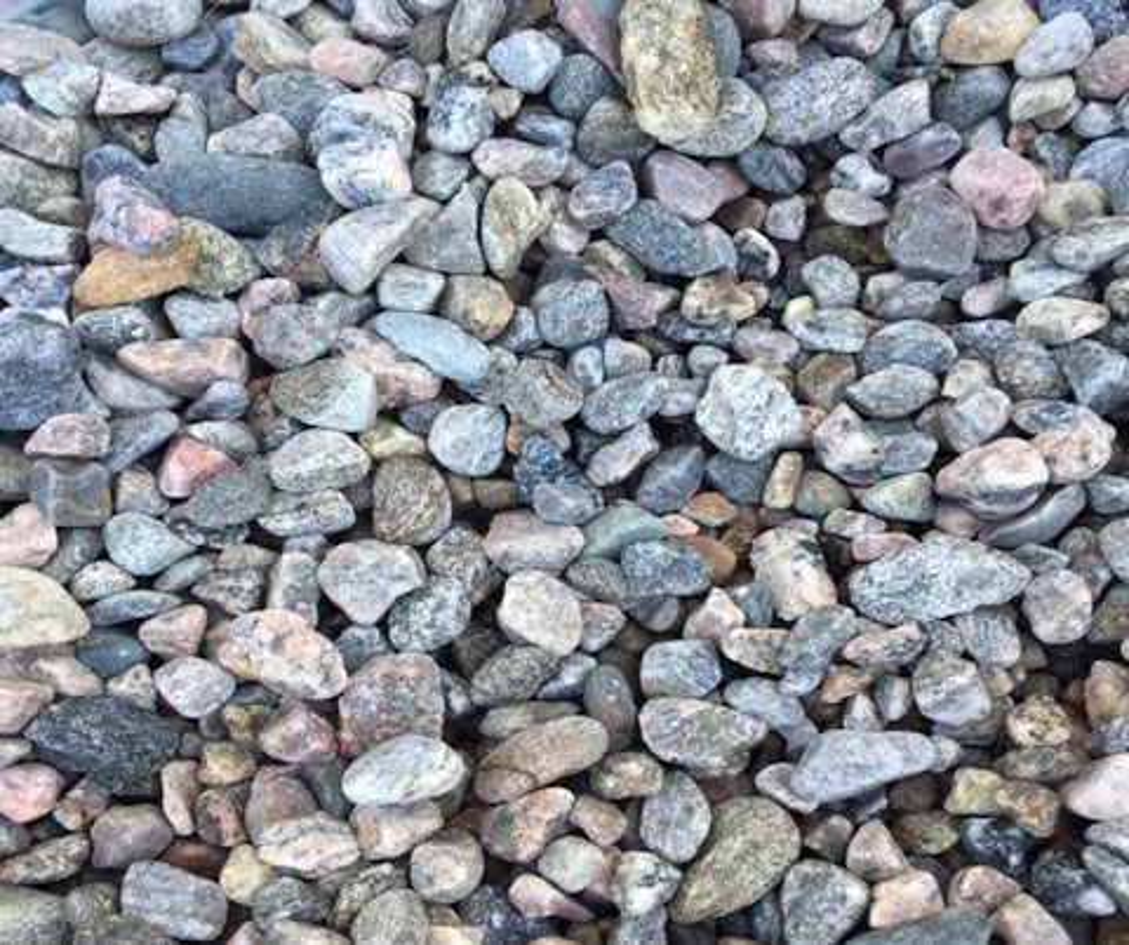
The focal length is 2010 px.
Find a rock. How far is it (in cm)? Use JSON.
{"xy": [236, 191], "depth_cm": 78.7}
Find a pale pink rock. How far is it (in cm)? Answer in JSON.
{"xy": [530, 544], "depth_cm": 73.3}
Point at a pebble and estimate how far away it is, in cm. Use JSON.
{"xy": [737, 859], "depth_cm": 67.4}
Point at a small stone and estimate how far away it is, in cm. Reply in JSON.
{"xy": [934, 595], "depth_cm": 71.3}
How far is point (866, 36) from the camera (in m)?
0.831
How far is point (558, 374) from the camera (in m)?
0.769
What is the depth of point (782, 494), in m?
0.757
